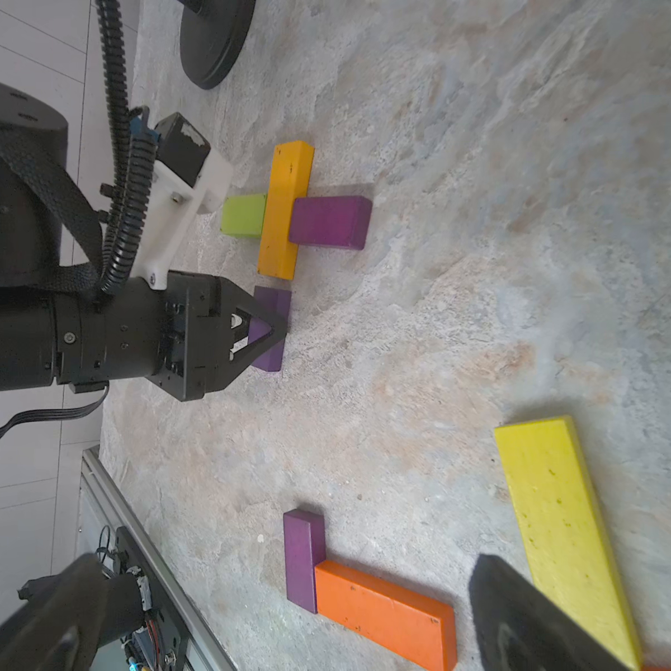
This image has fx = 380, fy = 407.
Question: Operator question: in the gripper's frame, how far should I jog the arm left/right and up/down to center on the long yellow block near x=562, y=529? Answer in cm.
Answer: The alignment correction needed for the long yellow block near x=562, y=529 in the end effector's frame is 11.5 centimetres right and 4.3 centimetres down.

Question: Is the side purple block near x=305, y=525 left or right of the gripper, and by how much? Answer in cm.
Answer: 1.1 centimetres right, roughly.

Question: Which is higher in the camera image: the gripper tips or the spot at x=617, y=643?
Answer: The gripper tips are higher in the camera image.

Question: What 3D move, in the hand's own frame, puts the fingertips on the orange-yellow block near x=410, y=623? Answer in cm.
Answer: Shift 6.7 centimetres right, 12.8 centimetres down and 6.3 centimetres forward.

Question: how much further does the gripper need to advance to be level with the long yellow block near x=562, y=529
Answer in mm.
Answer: Around 49 millimetres forward.

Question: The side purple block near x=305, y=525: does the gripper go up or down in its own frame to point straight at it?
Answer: In the gripper's own frame, pointing straight at the side purple block near x=305, y=525 requires the gripper to move down.

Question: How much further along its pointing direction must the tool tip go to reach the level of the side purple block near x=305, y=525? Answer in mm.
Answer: I'd say 127 millimetres.

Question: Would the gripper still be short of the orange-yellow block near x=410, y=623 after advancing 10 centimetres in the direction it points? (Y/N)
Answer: N

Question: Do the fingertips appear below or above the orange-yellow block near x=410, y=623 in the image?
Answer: In the image, the fingertips are above the orange-yellow block near x=410, y=623.

